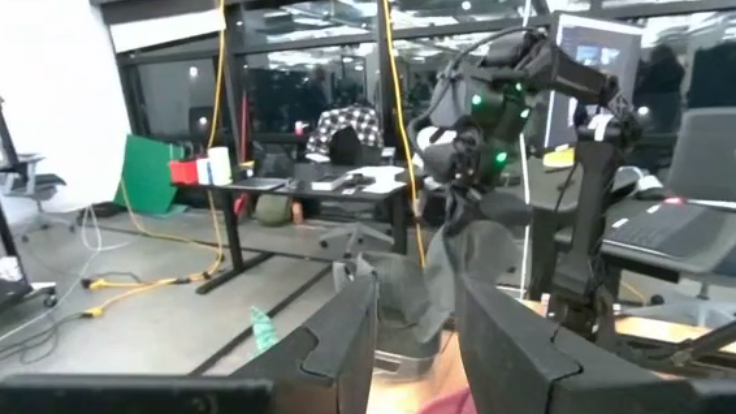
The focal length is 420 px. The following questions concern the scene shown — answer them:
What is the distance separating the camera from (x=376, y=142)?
3497mm

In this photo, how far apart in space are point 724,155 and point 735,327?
1733mm

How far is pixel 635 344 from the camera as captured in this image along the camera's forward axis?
728mm

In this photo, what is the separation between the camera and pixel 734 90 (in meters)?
2.825

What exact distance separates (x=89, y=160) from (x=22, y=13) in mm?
1354

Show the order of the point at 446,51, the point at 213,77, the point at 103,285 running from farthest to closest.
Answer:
the point at 213,77
the point at 446,51
the point at 103,285

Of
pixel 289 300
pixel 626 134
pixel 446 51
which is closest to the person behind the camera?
pixel 626 134

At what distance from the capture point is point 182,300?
2833 millimetres

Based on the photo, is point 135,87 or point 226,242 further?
point 135,87

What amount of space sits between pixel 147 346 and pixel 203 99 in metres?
2.817

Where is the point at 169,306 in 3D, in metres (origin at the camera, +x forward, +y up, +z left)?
(2.746, -0.649, 1.291)

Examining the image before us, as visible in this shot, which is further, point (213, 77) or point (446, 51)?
point (213, 77)

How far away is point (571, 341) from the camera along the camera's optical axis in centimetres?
6.7

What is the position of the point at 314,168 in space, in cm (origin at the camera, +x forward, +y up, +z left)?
(280.1, 25.1, 35.4)

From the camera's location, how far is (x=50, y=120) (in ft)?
12.935

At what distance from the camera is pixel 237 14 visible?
3932 mm

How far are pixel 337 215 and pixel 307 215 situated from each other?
1.312 ft

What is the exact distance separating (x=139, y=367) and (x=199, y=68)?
3.107 meters

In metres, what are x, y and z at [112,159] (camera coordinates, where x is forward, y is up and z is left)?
(4.595, 0.508, 2.748)

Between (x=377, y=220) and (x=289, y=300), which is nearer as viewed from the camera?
(x=289, y=300)

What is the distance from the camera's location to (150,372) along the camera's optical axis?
2.114m

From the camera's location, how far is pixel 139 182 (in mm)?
4630

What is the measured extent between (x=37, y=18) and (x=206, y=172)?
2623 millimetres
